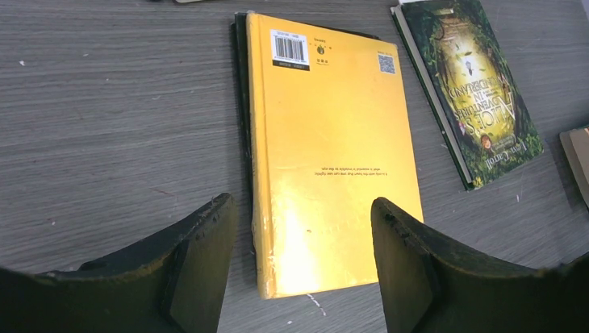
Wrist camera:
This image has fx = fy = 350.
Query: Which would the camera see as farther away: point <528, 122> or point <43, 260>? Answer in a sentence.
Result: In terms of distance to the camera, between point <528, 122> and point <43, 260> the larger belongs to point <528, 122>.
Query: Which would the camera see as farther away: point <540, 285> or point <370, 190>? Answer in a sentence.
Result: In terms of distance to the camera, between point <540, 285> and point <370, 190> the larger belongs to point <370, 190>.
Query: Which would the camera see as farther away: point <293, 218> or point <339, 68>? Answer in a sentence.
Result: In terms of distance to the camera, between point <293, 218> and point <339, 68> the larger belongs to point <339, 68>.
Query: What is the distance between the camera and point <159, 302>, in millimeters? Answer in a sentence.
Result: Point <159, 302> lies at roughly 74 mm from the camera.
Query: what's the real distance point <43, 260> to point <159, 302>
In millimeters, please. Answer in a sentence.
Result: The vector from point <43, 260> to point <159, 302> has a length of 188 mm.
